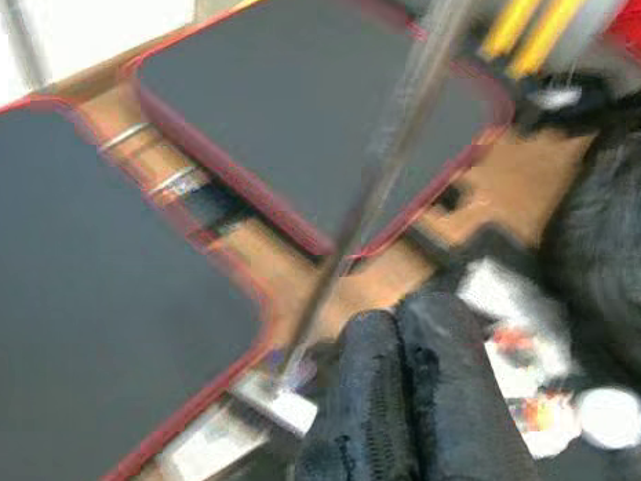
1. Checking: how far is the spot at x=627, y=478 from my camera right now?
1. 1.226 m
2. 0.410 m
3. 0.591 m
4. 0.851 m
4
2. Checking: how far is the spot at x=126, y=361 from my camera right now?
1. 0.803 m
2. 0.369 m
2
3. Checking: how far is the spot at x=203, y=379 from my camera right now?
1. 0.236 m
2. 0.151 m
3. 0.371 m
3
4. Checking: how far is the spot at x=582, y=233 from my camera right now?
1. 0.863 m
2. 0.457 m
1
